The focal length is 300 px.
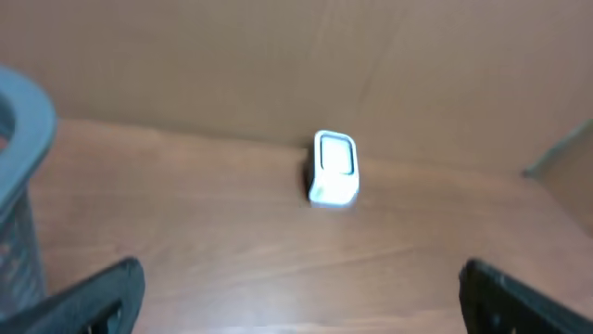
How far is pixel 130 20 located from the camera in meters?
0.457

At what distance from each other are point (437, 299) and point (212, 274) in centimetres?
38.8

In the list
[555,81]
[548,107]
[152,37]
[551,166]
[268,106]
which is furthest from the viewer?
[551,166]

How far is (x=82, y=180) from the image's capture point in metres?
0.463

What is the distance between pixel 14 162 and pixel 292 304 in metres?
0.376

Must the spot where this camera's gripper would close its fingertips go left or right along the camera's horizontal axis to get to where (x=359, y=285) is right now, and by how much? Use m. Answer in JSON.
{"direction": "right", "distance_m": 0.104}

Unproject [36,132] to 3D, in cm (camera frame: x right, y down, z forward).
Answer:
(-14.4, -2.0, 16.4)

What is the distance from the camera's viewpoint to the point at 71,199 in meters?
0.437

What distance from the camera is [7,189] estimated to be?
0.456 ft

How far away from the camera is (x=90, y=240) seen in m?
0.407

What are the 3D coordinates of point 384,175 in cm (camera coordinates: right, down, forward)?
(20.5, 1.9, 71.5)

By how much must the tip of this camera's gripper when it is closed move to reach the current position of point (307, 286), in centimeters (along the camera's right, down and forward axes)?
(1.6, 14.9, 36.8)

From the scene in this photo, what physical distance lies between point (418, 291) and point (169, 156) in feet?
1.661

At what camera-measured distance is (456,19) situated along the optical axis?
0.525 m

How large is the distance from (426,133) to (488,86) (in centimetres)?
16.1

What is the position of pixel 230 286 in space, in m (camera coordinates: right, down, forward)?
(-0.096, 0.168, 0.426)

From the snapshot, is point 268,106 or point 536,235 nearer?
point 268,106

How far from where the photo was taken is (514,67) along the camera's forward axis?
62.9 cm

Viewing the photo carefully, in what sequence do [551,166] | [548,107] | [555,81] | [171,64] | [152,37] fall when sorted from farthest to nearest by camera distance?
[551,166] > [548,107] > [555,81] > [171,64] > [152,37]

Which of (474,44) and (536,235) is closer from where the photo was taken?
(474,44)

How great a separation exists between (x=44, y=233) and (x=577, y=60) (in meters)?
1.022

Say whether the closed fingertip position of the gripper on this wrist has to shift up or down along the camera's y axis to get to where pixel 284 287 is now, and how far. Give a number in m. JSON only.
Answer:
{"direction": "down", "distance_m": 0.145}

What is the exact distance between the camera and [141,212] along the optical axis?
0.457 metres

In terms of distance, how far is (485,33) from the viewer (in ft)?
1.827

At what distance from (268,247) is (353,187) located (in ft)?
0.645

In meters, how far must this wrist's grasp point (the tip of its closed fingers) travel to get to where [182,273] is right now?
0.377
